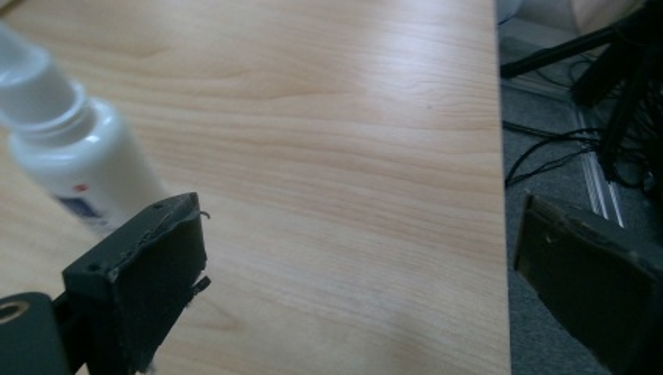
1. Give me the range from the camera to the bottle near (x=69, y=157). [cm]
9.3 cm
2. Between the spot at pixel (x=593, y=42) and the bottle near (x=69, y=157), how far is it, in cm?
132.3 cm
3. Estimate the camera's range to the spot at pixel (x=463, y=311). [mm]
131 mm
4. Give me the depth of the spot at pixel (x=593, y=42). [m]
1.009 m
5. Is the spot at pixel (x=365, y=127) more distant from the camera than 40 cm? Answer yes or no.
No
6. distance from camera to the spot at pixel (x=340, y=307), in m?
0.128 m
